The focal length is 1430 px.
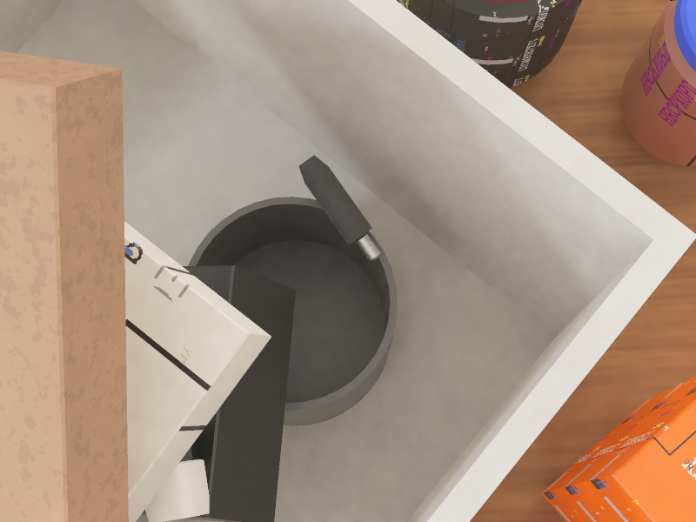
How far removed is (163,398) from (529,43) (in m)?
0.250

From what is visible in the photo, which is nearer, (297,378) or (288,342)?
(288,342)

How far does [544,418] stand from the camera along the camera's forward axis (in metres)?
0.431

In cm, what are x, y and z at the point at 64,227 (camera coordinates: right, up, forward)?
(-7.3, 0.9, 36.9)

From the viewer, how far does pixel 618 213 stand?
1.458 ft

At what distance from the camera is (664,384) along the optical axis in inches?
25.71

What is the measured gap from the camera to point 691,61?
22.32 inches

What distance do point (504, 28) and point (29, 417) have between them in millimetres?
288

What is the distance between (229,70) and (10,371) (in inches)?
12.01

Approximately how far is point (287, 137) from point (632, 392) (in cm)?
19.8

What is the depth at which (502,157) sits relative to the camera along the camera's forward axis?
48.1 centimetres

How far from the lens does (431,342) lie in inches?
25.74

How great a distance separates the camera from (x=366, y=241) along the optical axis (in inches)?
22.74

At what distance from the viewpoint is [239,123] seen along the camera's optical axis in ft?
2.211

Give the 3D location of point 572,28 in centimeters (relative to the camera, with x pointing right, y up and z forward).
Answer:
(10.8, 11.1, 68.6)

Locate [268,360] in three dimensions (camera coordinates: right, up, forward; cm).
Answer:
(-3.0, -3.7, 53.6)

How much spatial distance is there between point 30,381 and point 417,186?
0.817ft

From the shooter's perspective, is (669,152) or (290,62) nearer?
(290,62)

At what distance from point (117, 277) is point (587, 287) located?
21.2 centimetres

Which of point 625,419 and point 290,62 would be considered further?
point 625,419

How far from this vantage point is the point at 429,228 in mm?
646
